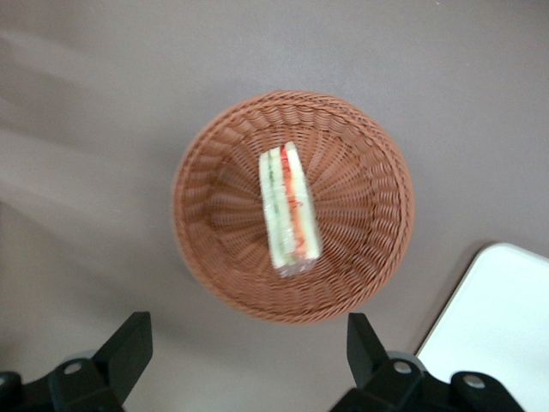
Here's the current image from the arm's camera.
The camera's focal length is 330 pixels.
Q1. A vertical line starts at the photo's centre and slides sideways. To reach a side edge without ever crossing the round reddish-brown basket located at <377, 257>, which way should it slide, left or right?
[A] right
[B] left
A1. B

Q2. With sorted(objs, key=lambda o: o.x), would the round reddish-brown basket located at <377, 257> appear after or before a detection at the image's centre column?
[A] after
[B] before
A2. A

